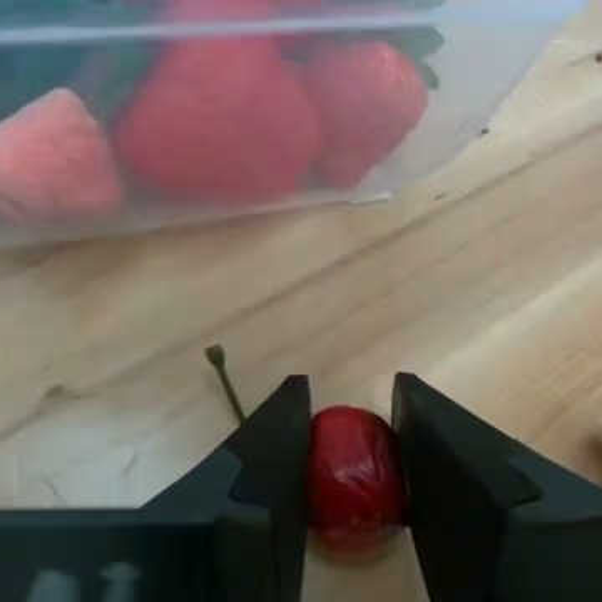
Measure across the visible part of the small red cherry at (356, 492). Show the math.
Real span ~ 2.4 cm
Opposite edges: (356, 408), (356, 552)
Apparent span = 552 - 408 = 144 px
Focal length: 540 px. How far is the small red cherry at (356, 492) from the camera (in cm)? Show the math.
Distance from the camera = focal length * real span / apparent span = 540 * 2.4 / 144 = 9.0 cm
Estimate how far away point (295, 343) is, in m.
0.12
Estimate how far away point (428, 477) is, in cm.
8.0
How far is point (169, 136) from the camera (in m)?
0.10
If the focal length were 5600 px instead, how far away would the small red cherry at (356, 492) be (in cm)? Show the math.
Distance from the camera = focal length * real span / apparent span = 5600 * 2.4 / 144 = 93.3 cm
